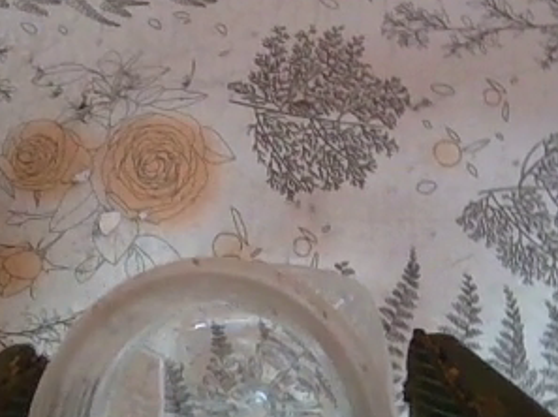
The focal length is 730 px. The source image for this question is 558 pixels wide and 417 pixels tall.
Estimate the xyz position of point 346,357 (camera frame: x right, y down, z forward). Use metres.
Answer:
(0.007, 0.016, 0.085)

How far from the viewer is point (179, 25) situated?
0.853 feet

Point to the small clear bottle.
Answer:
(215, 301)

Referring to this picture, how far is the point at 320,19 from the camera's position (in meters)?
0.260

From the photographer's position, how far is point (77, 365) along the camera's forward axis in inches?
3.33

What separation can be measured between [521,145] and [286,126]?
78mm

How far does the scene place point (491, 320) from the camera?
0.774ft

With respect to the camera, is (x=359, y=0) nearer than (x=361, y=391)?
No

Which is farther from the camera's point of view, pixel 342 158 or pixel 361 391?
pixel 342 158

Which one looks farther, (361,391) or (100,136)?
(100,136)

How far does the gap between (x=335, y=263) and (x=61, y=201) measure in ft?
0.308

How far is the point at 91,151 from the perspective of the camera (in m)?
0.249

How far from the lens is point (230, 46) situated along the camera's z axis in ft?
0.846

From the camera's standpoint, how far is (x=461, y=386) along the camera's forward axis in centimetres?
7.9

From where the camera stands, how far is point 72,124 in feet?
0.824

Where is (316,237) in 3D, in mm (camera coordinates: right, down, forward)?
(12, 9, 242)

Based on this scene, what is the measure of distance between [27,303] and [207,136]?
0.267 ft

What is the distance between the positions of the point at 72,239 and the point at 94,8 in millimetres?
87
